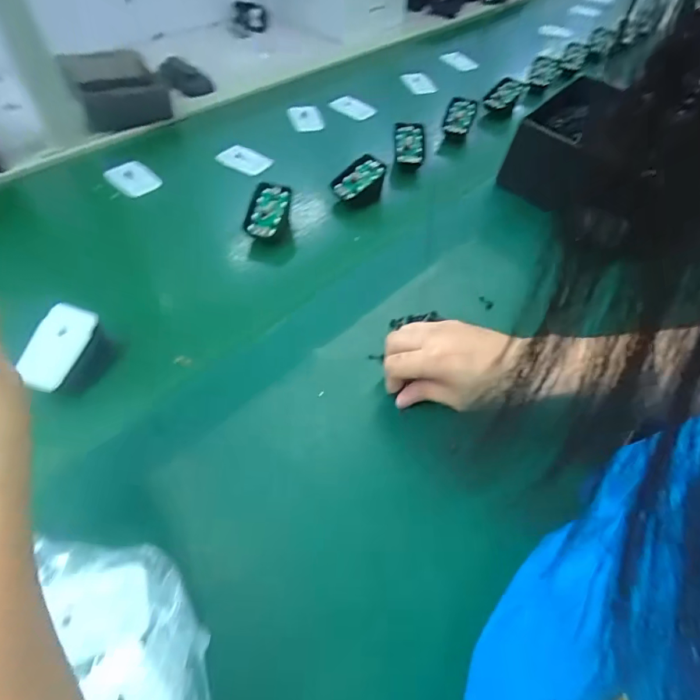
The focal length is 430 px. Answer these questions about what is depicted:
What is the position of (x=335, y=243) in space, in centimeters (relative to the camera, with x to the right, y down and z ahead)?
(-1.9, -14.3, 57.2)

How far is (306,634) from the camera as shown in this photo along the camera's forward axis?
28.9 cm

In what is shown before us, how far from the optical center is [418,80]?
2.489ft

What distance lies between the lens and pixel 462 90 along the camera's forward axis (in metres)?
0.85

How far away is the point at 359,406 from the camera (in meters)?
0.37

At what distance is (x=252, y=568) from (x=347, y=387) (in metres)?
0.16

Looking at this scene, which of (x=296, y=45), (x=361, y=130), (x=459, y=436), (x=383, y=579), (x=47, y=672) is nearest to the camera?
(x=47, y=672)

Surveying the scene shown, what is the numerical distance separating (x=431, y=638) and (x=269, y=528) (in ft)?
0.44

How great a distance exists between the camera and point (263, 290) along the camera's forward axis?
0.71 metres

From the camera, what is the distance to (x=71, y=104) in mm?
558

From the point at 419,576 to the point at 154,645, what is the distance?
0.17 m

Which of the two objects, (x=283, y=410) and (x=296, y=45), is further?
(x=296, y=45)

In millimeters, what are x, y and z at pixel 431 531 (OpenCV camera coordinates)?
(61, 136, 318)

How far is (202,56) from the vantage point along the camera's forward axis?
82.1cm

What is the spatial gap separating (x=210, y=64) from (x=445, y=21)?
0.53m

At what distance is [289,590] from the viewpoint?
0.998 ft

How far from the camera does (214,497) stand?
33.0 cm

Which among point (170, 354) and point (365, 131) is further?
point (365, 131)

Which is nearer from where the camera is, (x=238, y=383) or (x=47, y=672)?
(x=47, y=672)

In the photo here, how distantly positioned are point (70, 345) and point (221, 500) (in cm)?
17.8

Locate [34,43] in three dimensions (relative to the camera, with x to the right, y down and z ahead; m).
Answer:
(-0.358, -0.347, 0.482)

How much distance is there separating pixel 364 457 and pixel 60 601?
219mm

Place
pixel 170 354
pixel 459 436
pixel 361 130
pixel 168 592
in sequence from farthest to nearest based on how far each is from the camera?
pixel 361 130 > pixel 170 354 > pixel 459 436 > pixel 168 592
